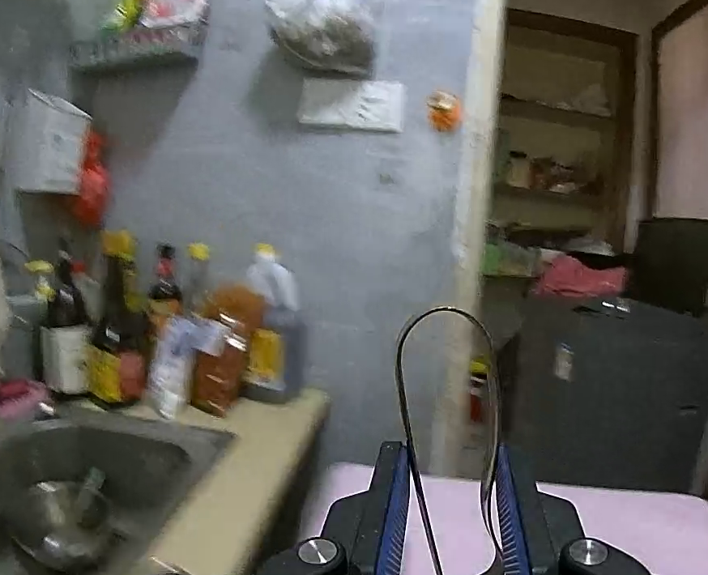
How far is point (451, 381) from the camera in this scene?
869mm

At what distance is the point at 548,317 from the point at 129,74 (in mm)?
1314

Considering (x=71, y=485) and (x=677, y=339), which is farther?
(x=677, y=339)

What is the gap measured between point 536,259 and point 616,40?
1.10 m

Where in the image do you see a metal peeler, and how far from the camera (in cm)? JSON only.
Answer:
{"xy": [445, 432], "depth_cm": 88.0}

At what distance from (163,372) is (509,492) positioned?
722 mm

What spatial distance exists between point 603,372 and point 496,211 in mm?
1047

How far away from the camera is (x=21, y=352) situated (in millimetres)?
719

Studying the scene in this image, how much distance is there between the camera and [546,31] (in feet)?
6.29

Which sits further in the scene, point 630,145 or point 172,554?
point 630,145

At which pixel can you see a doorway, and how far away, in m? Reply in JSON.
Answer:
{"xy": [616, 238], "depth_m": 1.915}

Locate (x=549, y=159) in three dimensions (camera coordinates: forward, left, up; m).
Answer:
(2.046, -0.849, 0.589)

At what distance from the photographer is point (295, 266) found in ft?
2.84

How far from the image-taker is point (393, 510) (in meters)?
0.09

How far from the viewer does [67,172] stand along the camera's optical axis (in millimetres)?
751

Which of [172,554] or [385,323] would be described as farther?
[385,323]

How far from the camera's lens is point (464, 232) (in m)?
0.84

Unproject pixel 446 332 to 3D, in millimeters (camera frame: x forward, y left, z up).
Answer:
(859, -162, -79)

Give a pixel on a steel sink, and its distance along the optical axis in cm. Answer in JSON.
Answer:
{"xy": [65, 481], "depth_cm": 63.8}

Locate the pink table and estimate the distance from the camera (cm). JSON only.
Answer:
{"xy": [672, 538], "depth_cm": 40.3}

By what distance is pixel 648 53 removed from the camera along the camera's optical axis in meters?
1.76
